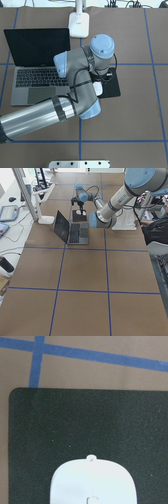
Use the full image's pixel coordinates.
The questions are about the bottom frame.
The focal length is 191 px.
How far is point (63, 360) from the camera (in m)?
0.190
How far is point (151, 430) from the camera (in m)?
0.195
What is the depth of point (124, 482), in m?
0.136
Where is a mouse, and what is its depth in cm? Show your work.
Location: (93, 489)
Opposite edges: (50, 488), (135, 488)
Apparent span = 135 - 50 = 85 px
True span ≈ 6.3 cm
Depth = focal length * true span / apparent span = 191 * 6.3 / 85 = 14.2 cm
